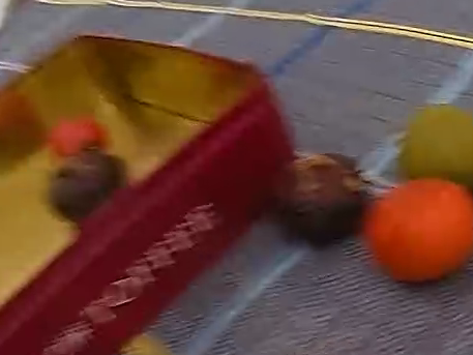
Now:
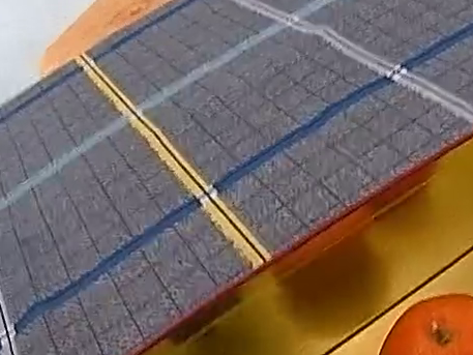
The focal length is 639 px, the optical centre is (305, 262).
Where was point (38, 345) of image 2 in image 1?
out of view
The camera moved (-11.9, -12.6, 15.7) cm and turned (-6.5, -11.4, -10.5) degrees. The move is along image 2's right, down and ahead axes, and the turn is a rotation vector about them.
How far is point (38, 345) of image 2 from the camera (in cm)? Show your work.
Match in image 1: out of view, so can't triangulate
Depth ≈ 24.6 cm
